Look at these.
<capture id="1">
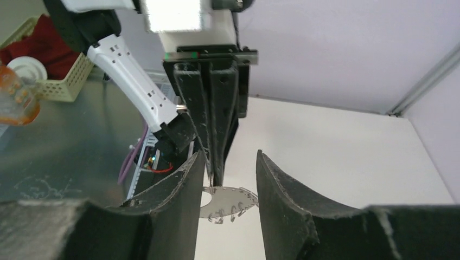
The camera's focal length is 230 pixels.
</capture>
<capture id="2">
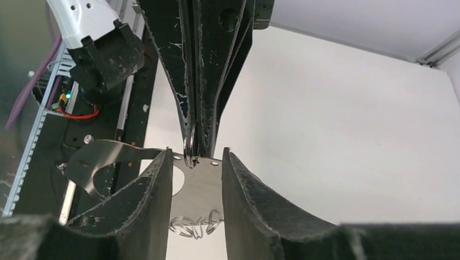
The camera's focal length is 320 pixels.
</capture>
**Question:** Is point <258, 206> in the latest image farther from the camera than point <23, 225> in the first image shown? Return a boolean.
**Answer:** true

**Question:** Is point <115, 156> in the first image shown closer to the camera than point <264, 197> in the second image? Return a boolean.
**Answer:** false

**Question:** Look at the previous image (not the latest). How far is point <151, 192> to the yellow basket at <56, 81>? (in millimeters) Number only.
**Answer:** 668

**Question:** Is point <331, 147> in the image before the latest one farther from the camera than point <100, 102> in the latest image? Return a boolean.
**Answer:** true

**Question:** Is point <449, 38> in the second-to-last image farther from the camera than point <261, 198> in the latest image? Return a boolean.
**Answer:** true

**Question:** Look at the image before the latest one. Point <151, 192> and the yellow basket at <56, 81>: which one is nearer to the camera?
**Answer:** point <151, 192>

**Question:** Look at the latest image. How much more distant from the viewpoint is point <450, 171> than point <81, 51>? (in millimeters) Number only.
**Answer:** 326

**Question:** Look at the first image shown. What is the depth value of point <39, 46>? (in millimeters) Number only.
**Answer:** 673

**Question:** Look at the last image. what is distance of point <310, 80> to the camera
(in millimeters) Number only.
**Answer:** 673

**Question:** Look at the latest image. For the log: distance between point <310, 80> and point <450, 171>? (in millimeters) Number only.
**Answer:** 337

